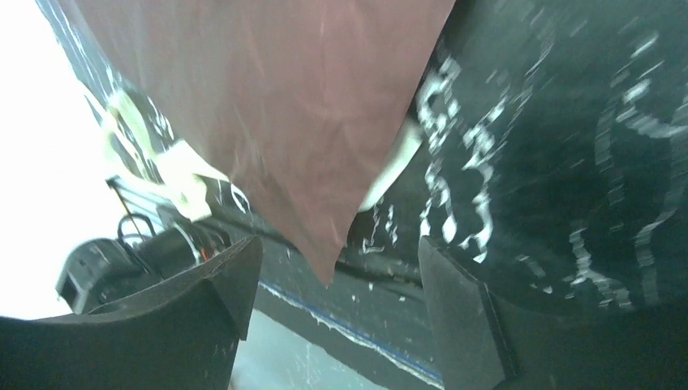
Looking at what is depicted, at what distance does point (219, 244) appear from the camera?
424 mm

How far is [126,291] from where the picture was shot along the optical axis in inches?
14.92

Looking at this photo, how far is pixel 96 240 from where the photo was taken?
40.0 cm

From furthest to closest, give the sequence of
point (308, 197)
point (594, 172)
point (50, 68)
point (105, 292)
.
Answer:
point (50, 68) → point (105, 292) → point (308, 197) → point (594, 172)

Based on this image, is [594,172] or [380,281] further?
[380,281]

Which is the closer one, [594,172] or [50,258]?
[594,172]

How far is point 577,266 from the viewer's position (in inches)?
5.79

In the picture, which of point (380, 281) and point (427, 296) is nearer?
point (427, 296)

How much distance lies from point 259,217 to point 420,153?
19.6 centimetres

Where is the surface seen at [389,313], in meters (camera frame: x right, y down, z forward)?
(0.033, 0.084, 0.258)

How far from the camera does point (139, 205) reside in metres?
0.611

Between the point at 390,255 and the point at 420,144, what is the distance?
0.271 ft

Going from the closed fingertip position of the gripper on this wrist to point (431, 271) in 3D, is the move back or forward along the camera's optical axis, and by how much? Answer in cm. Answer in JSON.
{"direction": "back", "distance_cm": 2.2}

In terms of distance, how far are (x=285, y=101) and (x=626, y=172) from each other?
7.02 inches

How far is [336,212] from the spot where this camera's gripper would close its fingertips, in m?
0.086

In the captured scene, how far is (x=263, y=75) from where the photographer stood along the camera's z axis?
0.227 m

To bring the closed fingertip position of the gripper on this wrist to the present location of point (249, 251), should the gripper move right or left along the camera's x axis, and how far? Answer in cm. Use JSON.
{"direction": "left", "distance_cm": 2.7}

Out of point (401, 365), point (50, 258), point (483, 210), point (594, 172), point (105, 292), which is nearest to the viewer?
point (594, 172)

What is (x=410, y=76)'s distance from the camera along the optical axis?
0.516 ft

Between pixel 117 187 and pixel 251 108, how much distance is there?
56.3 centimetres

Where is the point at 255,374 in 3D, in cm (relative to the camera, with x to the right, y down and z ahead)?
(-15.0, 29.6, 59.0)

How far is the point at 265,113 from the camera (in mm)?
244

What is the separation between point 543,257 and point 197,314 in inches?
5.67

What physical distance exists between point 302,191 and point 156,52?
19.3 cm

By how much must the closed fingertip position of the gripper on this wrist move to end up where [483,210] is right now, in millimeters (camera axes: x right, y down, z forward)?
(73, -12, 16)

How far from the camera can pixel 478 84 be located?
0.141 meters

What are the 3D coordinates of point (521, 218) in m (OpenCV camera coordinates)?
(0.078, 0.009, 0.155)
